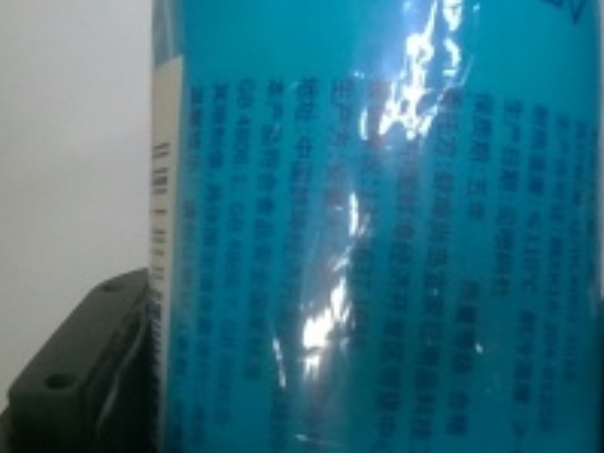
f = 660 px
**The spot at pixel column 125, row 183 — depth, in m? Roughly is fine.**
0.29 m

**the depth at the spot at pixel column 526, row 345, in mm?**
69 mm

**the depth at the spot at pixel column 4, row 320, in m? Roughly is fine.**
0.28 m

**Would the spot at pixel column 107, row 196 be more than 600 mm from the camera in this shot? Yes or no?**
no

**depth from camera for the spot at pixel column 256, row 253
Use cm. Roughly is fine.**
7 cm

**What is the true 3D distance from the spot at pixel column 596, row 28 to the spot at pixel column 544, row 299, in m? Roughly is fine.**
0.03 m

